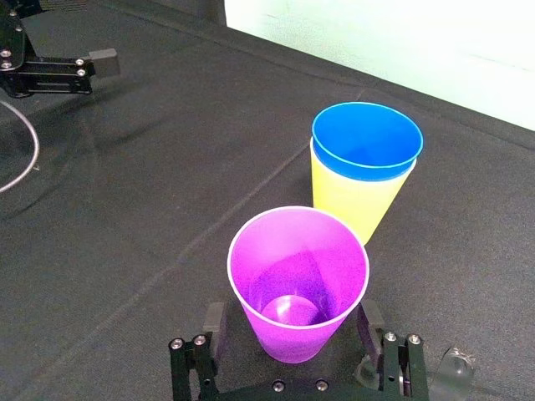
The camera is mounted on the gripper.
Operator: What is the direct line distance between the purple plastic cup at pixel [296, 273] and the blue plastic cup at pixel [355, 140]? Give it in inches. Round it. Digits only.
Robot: 4
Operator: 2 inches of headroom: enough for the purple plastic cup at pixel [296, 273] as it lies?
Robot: no
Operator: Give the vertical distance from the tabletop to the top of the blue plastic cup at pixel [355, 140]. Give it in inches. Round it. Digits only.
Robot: 4
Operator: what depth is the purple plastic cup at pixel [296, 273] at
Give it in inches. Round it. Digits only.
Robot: 8
